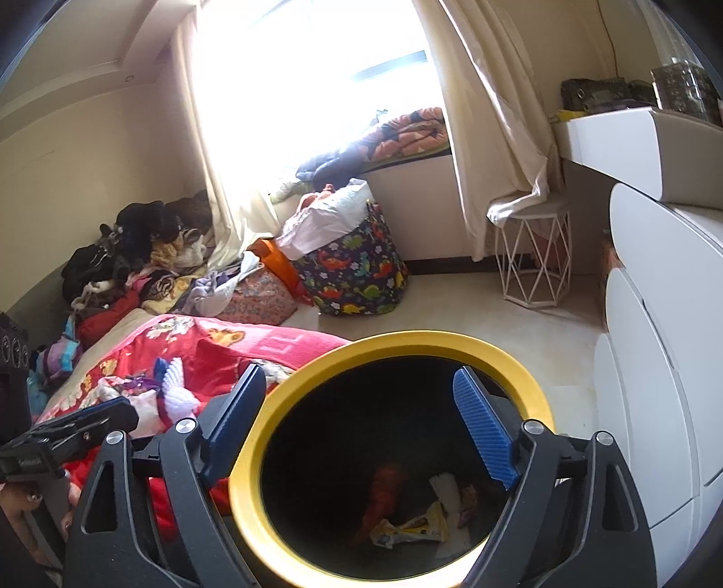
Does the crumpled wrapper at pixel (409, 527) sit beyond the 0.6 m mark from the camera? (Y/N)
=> N
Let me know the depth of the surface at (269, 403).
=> Roughly 0.264 m.
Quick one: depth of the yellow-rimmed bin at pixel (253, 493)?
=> Depth: 0.172 m.
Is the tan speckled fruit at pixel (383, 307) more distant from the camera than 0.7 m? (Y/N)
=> This image doesn't seem to have a tan speckled fruit in it.
